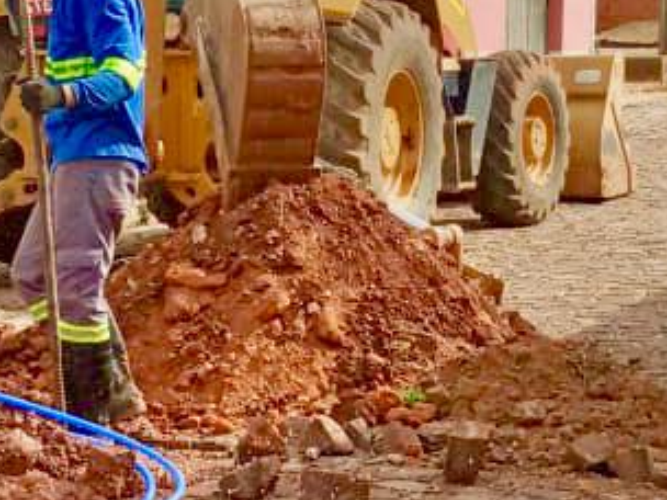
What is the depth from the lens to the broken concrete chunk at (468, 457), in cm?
548.0
